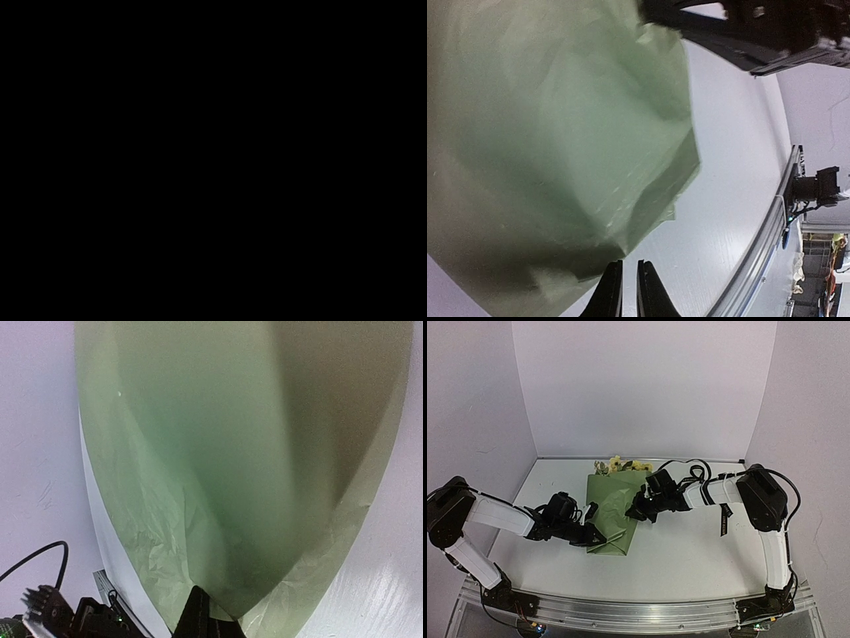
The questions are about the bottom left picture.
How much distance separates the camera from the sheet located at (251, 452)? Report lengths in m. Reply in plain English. From the viewpoint of this photo, the sheet located at (251, 452) is 0.118 metres away.
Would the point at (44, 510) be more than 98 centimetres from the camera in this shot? no
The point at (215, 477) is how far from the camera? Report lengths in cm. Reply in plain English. The range from the camera to the point at (215, 477) is 14.3 centimetres.
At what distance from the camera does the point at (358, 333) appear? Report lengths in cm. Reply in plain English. The point at (358, 333) sits 6.5 centimetres from the camera.
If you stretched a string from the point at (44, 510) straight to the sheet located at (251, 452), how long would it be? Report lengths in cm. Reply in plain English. The Euclidean distance from the point at (44, 510) to the sheet located at (251, 452) measures 55.3 centimetres.
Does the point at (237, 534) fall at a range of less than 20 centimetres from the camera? yes
